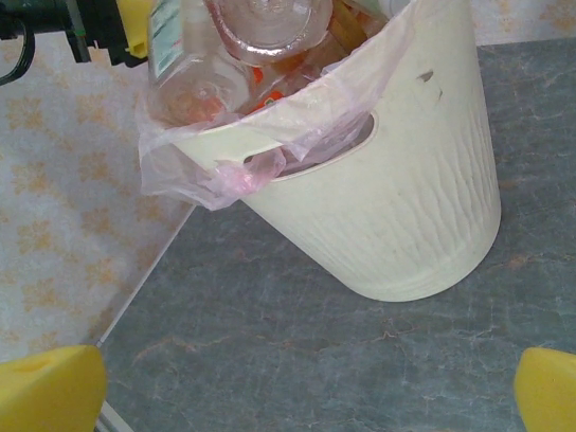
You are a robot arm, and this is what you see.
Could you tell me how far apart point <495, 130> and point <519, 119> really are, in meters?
About 0.031m, straight-line.
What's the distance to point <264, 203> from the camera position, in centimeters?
Looks like 31.8cm.
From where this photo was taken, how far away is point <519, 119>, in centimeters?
It's roughly 49.7cm from the lens.
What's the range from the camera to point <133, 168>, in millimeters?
About 757mm from the camera.
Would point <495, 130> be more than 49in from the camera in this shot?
Nope
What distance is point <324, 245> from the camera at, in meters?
About 0.358m.
